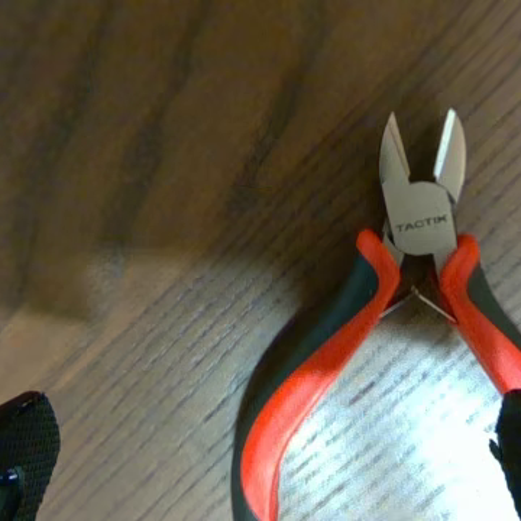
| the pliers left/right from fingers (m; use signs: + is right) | +0.010 |
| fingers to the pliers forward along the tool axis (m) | 0.014 |
